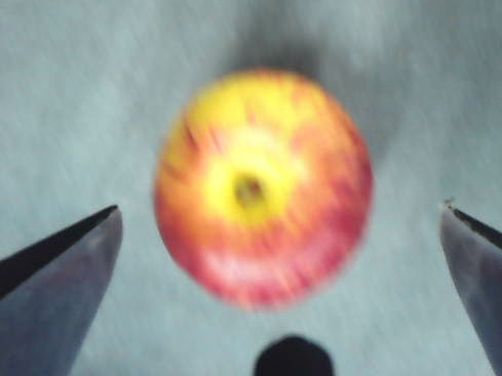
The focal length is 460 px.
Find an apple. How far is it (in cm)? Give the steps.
Location: (264, 185)
Edges: (198, 282), (328, 93)
Size in the image = √((328 - 198)² + (282 - 93)²) = 229 px
Physical size ≈ 7.2 cm
Depth = focal length · physical size / size in the image = 460 · 7.2 / 229 = 14.5 cm
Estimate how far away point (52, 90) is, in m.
0.196
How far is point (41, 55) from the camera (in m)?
0.196
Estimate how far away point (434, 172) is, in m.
0.202
